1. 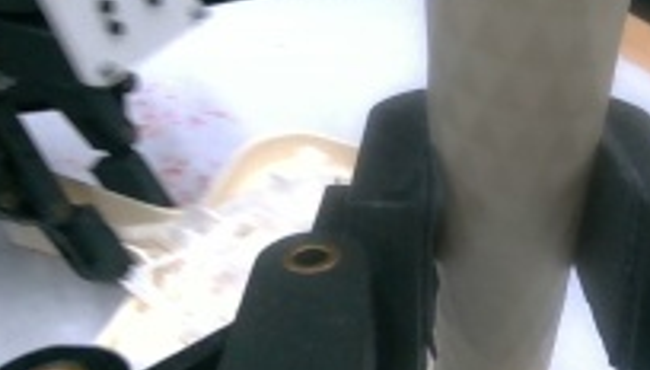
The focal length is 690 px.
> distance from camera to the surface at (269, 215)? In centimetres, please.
31.6
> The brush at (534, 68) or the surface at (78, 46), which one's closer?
brush at (534, 68)
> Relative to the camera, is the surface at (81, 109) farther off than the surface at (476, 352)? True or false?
true
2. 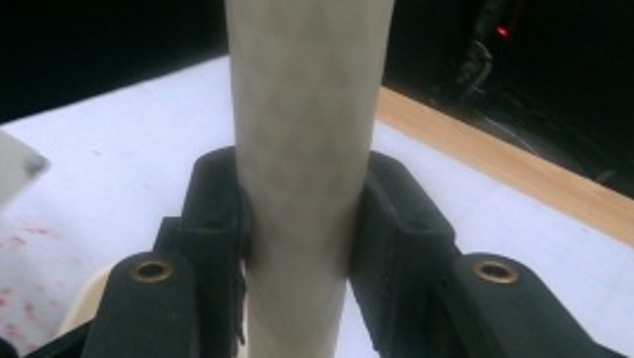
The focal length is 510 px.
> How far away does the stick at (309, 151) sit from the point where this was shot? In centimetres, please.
8.1
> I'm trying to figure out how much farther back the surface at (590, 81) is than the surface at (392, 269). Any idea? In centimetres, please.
155.2
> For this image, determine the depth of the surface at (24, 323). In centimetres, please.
22.2
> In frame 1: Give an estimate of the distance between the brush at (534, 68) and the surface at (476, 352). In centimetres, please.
5.5
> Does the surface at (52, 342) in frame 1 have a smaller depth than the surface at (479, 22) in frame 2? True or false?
true
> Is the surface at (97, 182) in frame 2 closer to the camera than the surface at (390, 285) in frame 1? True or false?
false
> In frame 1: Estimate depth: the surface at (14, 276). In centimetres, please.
31.4
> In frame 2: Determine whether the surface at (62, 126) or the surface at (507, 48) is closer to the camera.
surface at (62, 126)
